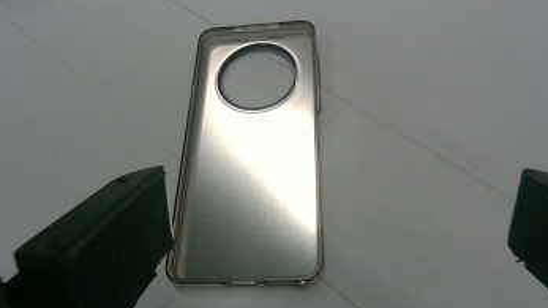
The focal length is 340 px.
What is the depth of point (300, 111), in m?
0.215
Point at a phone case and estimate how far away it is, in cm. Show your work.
Position in the image: (255, 161)
Edge pixels: (182, 153), (318, 153)
Apparent span = 318 - 182 = 136 px
Real span ≈ 8.2 cm
Depth = focal length * real span / apparent span = 340 * 8.2 / 136 = 20.5 cm
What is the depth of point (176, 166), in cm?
20.7
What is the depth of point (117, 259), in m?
0.067
